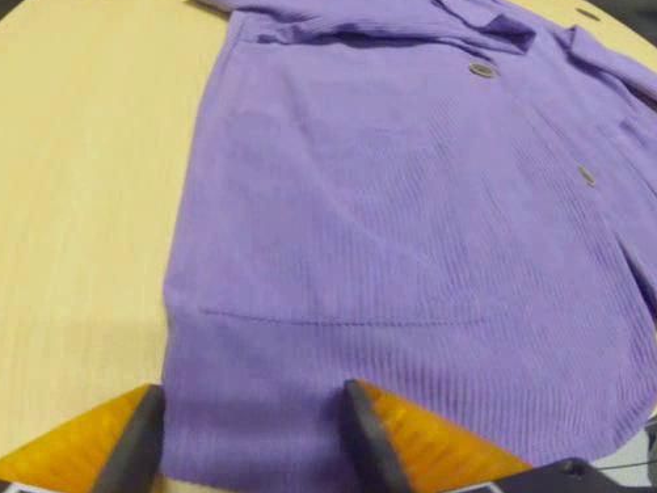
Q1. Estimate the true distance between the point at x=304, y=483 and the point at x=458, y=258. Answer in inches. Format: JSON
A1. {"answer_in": 5.5}

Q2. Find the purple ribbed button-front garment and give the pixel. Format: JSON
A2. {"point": [417, 211]}

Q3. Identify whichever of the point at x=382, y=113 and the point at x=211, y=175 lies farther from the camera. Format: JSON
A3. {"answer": "point at x=382, y=113"}

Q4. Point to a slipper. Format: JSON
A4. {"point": null}

